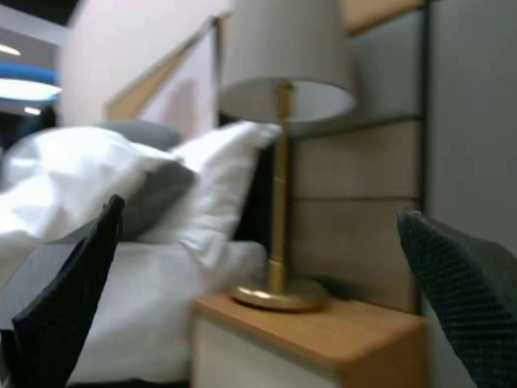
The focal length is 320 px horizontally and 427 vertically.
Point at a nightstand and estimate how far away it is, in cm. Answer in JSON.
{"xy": [345, 365], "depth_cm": 45.9}
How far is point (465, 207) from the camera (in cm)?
61.7
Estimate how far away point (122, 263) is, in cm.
68.0
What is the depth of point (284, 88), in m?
0.710
